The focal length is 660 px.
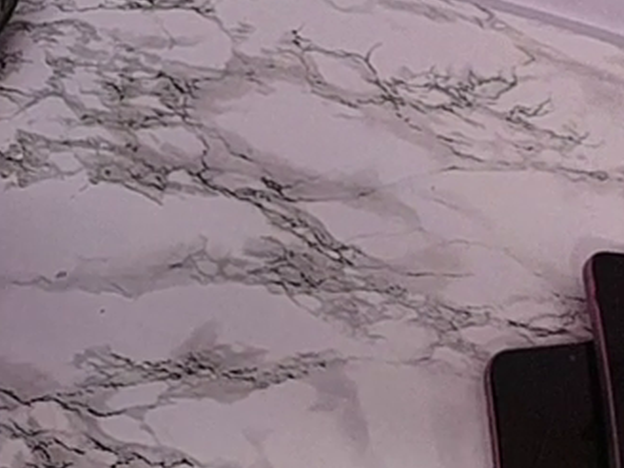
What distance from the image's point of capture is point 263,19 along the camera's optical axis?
42.6cm

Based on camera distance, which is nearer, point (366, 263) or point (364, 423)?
point (364, 423)

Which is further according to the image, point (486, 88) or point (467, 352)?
point (486, 88)

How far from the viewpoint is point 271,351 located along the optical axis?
304 mm

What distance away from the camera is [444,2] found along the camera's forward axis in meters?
0.432

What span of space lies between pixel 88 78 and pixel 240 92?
0.342ft

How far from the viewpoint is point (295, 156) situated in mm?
364

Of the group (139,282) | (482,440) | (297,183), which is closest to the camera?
(482,440)

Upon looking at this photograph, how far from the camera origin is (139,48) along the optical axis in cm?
41.7

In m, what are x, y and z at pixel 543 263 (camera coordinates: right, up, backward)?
(0.120, -0.015, -0.326)

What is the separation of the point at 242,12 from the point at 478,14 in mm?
162

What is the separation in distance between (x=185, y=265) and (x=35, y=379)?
9.6cm

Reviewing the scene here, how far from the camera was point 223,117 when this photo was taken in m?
0.381

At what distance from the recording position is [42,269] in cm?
32.9

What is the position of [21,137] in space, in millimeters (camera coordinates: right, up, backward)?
(-180, 60, -379)

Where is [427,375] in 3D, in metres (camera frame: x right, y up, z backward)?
(0.054, -0.065, -0.297)

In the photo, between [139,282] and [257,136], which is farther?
[257,136]

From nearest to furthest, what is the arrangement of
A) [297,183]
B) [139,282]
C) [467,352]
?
[467,352]
[139,282]
[297,183]

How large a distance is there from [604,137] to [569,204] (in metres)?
0.058

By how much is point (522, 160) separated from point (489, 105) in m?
0.043

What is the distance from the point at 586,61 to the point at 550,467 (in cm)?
26.4

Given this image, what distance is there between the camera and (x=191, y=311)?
1.036ft

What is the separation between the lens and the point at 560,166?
1.171ft
